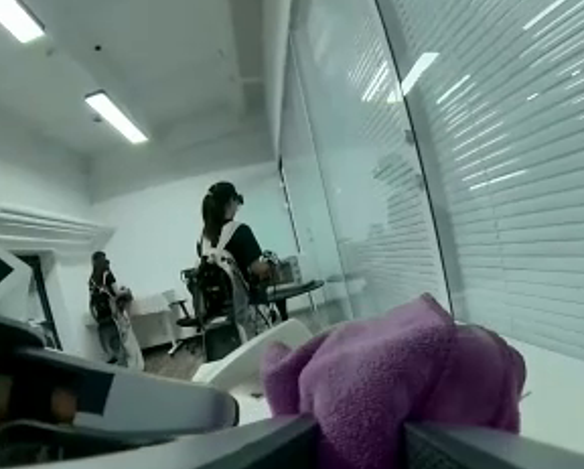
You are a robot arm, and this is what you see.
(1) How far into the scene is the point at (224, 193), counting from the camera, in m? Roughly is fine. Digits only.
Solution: 1.92
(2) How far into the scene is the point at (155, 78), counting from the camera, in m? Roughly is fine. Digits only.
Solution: 3.60
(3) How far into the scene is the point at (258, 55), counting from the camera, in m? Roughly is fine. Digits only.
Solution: 3.64
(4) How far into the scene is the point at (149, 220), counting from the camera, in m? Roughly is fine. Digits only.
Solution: 4.67
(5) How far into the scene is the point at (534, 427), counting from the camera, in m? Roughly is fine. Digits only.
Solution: 0.21
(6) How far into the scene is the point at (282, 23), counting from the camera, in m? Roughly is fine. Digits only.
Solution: 1.94
